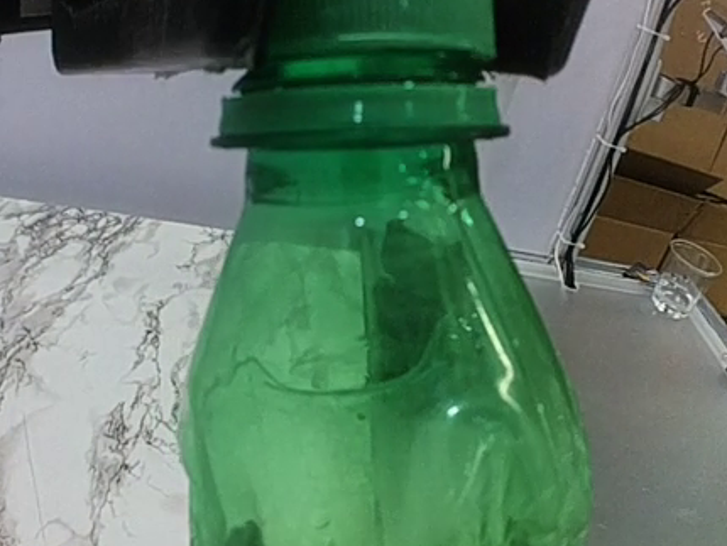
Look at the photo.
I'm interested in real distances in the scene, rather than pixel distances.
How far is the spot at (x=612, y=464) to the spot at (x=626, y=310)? Best guess: 300 mm.
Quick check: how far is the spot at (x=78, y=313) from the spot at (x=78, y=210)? Somewhere around 205 mm.
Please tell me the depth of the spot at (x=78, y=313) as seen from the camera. Maybe 515 mm.
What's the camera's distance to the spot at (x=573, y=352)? The depth is 636 mm.
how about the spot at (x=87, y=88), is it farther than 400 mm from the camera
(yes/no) yes
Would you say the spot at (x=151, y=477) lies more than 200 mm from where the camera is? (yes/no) yes
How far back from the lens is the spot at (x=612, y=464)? Estimated at 496 mm.
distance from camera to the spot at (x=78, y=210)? I'd say 661 mm.
